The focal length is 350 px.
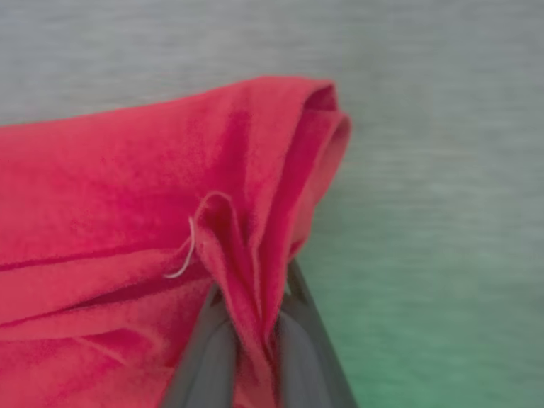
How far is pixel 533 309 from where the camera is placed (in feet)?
0.358

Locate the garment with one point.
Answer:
[46, 219]

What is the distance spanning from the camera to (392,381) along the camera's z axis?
115 millimetres

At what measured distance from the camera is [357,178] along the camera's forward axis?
0.112 m

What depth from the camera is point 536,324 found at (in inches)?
4.32
